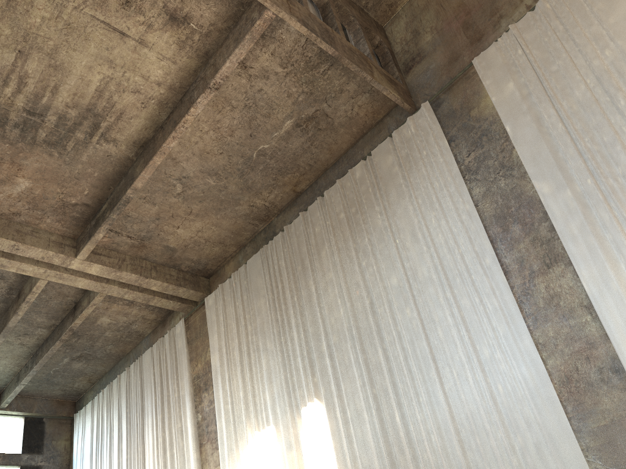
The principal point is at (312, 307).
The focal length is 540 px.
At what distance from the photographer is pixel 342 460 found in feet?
31.5

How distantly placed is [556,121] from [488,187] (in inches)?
53.7

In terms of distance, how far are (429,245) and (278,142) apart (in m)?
4.05

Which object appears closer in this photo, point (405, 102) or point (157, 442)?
point (405, 102)

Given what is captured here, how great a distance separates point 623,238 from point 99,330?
1404cm

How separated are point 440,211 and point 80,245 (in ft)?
26.6

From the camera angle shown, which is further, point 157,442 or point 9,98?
point 157,442

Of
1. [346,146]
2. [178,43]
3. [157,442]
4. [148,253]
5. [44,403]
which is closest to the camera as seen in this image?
[178,43]

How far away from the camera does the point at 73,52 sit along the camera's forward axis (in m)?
8.71

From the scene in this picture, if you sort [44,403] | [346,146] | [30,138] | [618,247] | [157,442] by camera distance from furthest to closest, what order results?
[44,403] > [157,442] > [346,146] > [30,138] > [618,247]

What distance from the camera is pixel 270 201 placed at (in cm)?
1265

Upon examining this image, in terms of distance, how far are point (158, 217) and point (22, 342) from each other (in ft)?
22.8

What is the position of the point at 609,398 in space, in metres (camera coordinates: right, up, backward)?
(3.74, -1.16, -6.79)

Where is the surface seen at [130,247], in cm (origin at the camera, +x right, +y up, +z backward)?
(-446, 147, -1313)

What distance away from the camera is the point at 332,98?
34.2 feet

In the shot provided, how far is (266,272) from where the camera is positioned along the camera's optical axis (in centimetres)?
1259

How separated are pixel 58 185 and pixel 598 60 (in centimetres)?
995

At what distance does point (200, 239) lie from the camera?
13.4m

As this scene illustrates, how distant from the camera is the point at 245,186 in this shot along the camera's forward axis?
12.1 metres

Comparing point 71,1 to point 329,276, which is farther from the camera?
point 329,276

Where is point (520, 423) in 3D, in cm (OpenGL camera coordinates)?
(285, -160, -736)

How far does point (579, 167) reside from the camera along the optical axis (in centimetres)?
754

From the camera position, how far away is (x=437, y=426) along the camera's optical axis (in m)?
8.31
